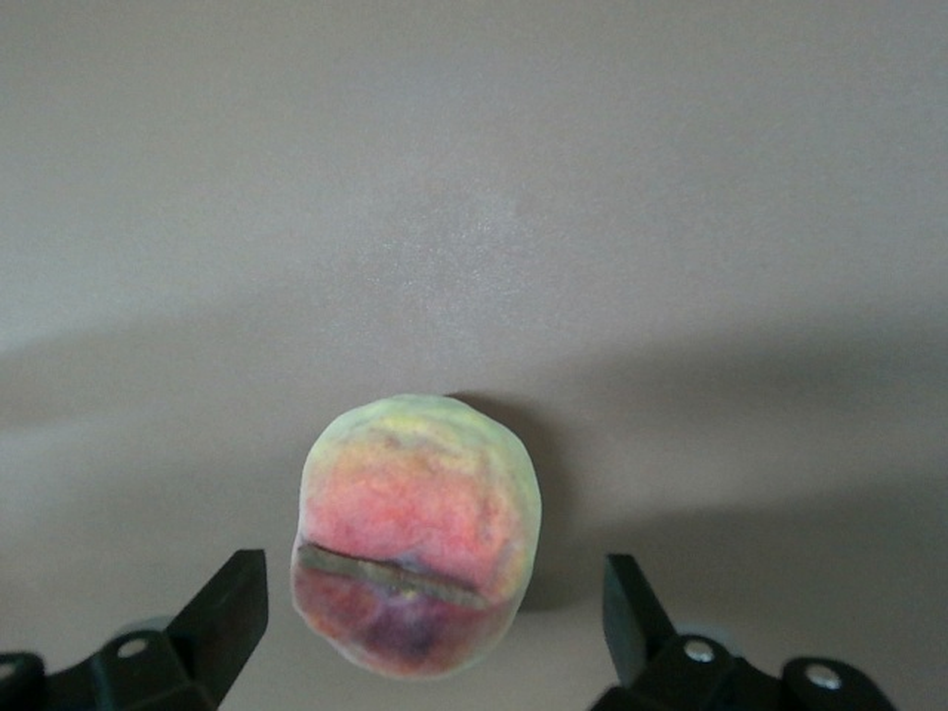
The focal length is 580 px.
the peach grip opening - 6.3 centimeters.
